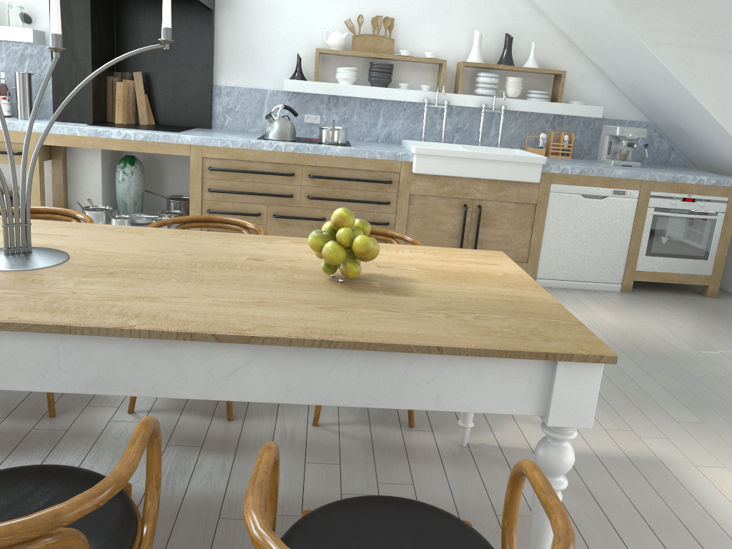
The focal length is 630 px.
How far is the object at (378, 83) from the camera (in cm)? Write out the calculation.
Opposite edges: (368, 80), (391, 80)
Physical size ≈ 19.8 cm
Size in the image = 391 - 368 = 23 px
Distance = focal length * physical size / size in the image = 630 * 19.8 / 23 = 542.3 cm
